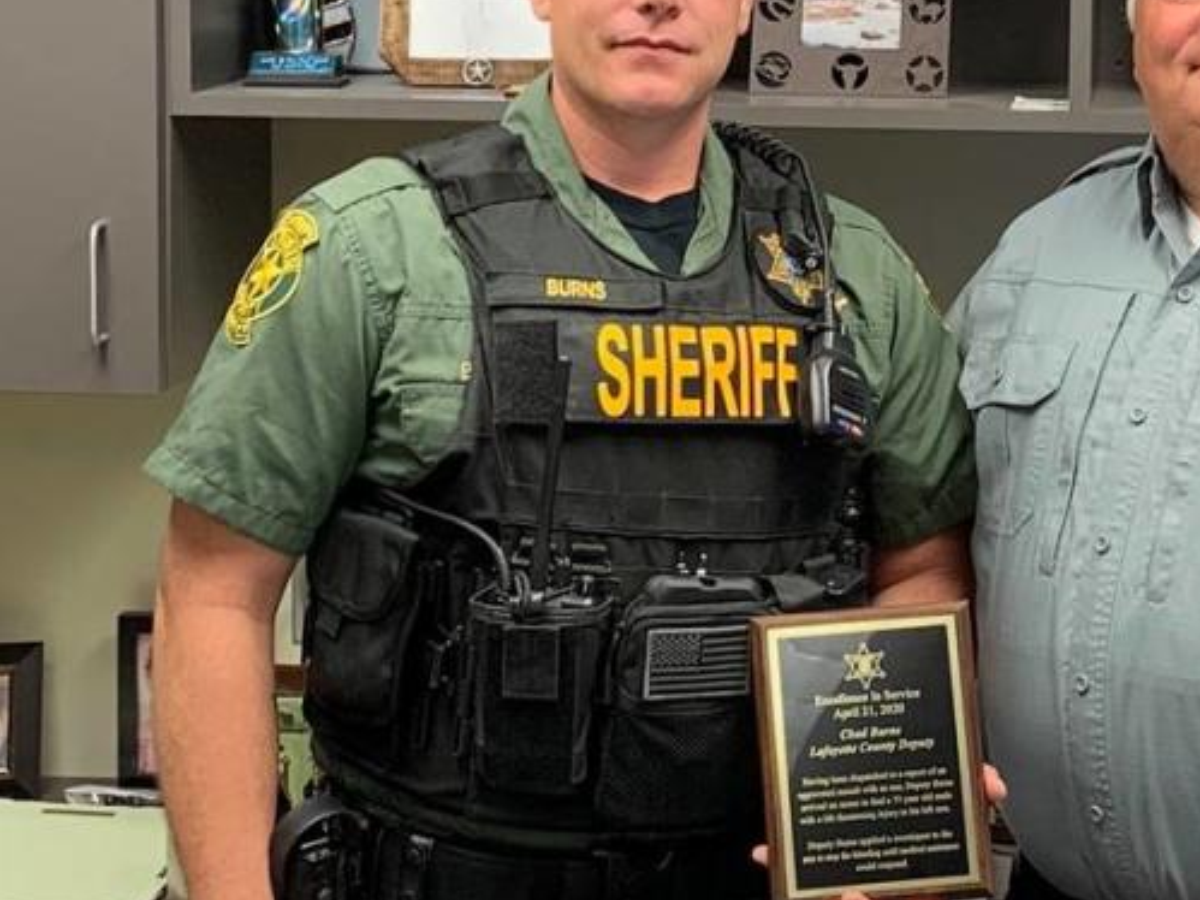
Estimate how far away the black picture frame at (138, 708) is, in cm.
253.5
